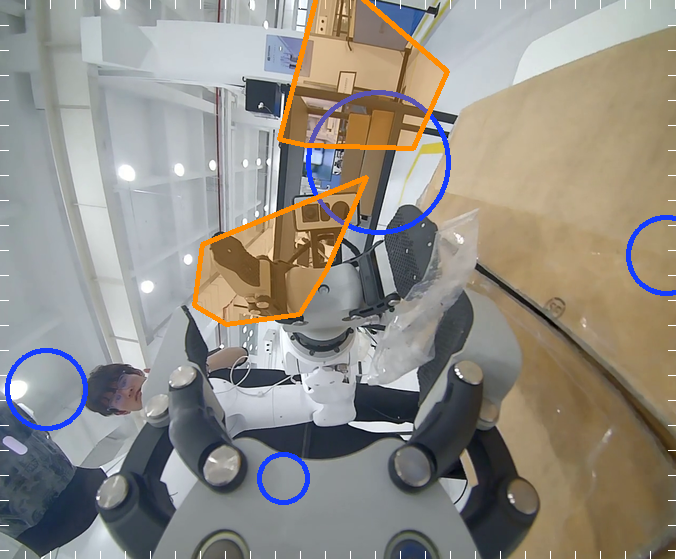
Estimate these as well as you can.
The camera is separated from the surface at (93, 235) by 3.00 meters.
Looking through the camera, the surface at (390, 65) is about 3.27 meters away.
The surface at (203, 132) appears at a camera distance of 4.38 meters.
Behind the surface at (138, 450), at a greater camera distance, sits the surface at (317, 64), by 3.13 meters.
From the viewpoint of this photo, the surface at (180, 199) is 4.18 meters away.
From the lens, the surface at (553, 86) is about 0.14 meters away.
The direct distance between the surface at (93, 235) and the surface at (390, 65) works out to 4.44 meters.
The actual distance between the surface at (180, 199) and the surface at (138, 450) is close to 5.09 meters.
